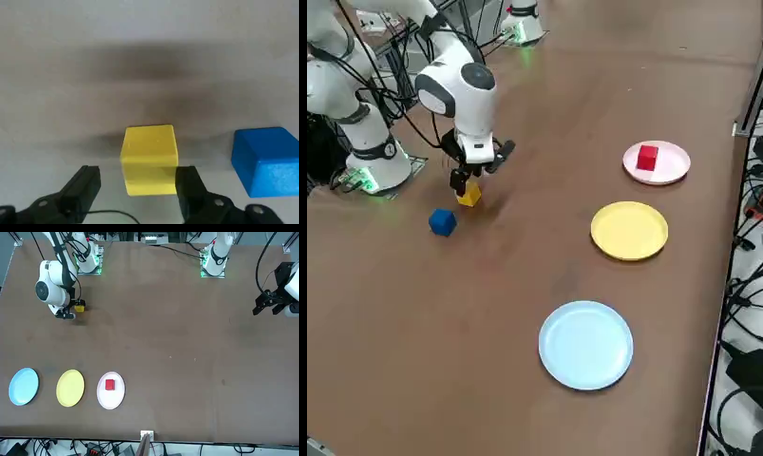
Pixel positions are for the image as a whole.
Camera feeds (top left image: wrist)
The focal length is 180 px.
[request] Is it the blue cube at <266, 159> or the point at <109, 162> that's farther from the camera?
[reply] the point at <109, 162>
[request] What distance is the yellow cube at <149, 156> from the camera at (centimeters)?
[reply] 14.7 centimeters
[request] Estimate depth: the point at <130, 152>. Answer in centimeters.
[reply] 15.1 centimeters
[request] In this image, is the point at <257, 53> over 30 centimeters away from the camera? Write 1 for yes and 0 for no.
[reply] 0
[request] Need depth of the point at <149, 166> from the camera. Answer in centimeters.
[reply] 14.8 centimeters
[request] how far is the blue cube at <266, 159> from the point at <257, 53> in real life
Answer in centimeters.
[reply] 9.1 centimeters
